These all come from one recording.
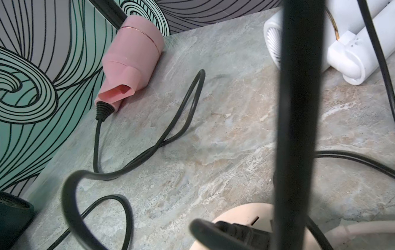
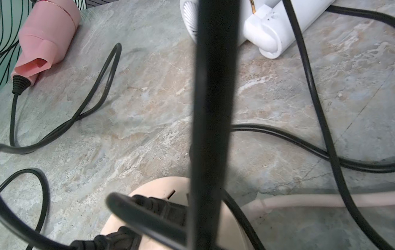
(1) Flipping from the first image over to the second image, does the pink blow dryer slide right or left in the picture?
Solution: left
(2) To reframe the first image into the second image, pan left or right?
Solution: right
